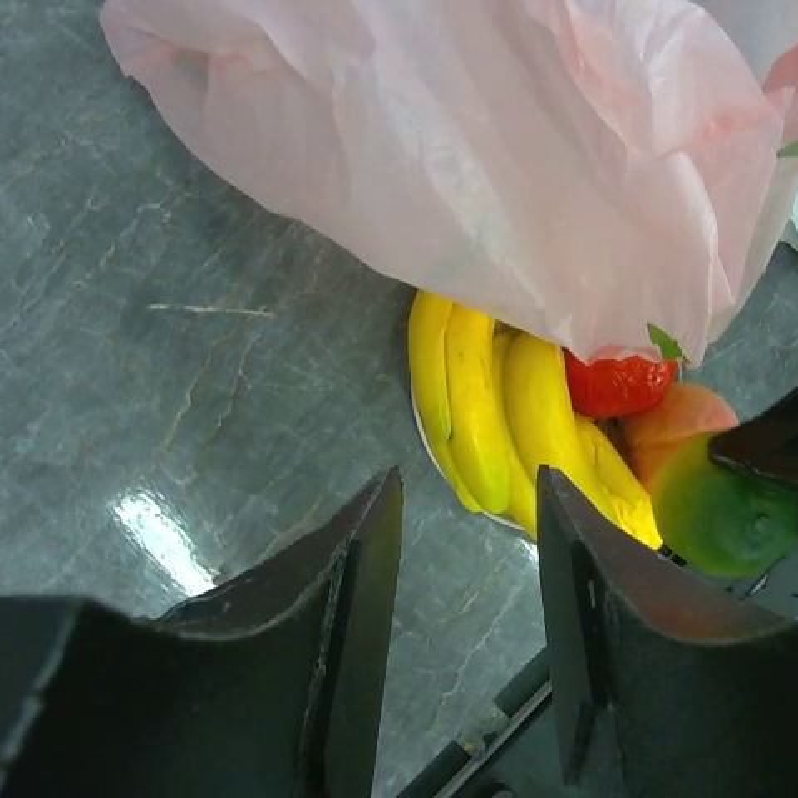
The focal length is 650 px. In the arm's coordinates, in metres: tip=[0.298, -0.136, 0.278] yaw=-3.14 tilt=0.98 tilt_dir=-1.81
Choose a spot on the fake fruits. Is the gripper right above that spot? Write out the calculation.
Fake fruits: at (546, 423)
Going straight down, the gripper lands at: (325, 455)
Offset right in the image: about 0.115 m
Offset up in the image: about 0.019 m
Image right, in the arm's axes = (cos(yaw), sin(yaw)) = (cos(-3.14), sin(-3.14)) = (-1.000, -0.002)
Image up, in the arm's axes = (-sin(yaw), cos(yaw)) = (0.002, -1.000)
Move = offset right * image right + offset up * image up = 0.115 * (-1.000, -0.002) + 0.019 * (0.002, -1.000) = (-0.115, -0.019) m
Target = tip + move = (0.298, -0.136) + (-0.115, -0.019) = (0.183, -0.155) m
Length of the move = sqrt((-0.115)^2 + (-0.019)^2) = 0.117 m
Lined up (within 0.02 m)? 0.117 >= 0.02, so no
